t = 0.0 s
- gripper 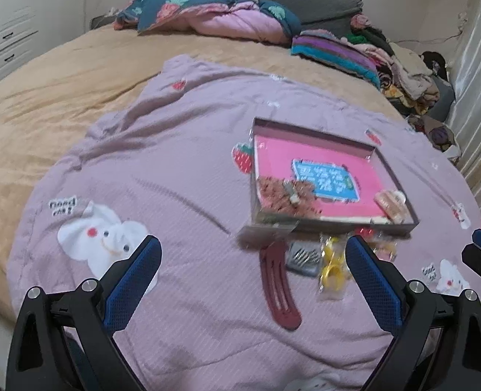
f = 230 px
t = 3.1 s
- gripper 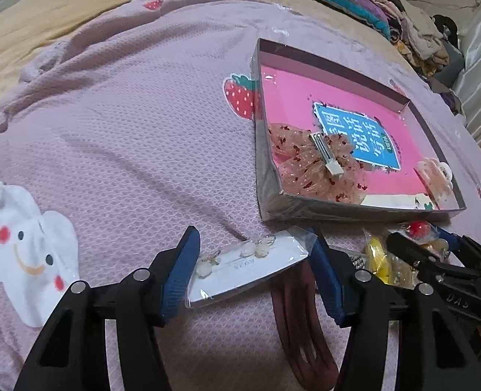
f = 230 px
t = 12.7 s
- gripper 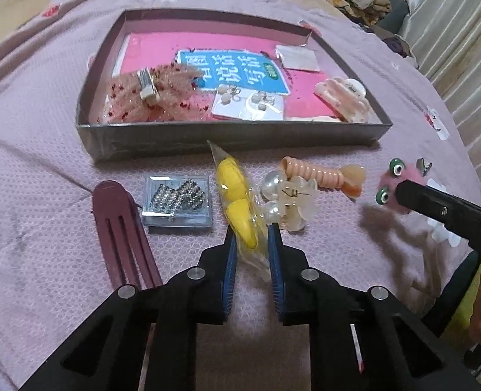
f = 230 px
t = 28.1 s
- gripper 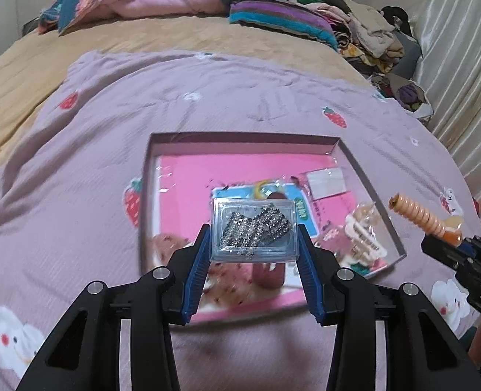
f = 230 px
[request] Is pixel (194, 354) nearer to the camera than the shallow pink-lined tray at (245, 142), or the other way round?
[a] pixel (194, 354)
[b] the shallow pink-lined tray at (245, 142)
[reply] [a]
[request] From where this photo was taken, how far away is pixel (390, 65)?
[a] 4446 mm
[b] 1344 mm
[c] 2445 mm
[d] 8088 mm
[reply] [b]
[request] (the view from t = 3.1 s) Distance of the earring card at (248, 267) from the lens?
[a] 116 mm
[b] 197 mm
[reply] [a]
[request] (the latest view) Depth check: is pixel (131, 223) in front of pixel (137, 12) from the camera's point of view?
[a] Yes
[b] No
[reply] [a]
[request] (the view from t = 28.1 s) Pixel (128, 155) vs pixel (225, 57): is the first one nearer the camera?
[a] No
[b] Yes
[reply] [b]
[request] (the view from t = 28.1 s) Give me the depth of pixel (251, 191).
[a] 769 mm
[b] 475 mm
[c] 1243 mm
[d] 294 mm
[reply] [d]
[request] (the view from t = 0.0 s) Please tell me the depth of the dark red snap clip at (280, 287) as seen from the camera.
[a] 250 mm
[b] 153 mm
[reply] [a]
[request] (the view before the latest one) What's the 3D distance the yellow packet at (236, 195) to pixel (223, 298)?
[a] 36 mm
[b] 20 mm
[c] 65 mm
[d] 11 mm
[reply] [c]
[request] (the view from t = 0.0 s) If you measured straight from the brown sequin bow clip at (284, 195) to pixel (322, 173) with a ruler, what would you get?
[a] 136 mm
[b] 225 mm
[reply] [a]
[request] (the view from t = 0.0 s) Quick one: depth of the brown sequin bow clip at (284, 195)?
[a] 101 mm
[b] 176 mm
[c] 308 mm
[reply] [c]
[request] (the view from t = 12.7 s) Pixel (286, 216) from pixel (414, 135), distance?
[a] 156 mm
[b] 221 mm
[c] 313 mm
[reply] [c]
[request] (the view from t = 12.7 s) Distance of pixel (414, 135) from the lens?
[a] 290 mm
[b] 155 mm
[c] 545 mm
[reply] [a]
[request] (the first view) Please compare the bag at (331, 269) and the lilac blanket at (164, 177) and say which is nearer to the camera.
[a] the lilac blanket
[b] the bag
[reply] [b]
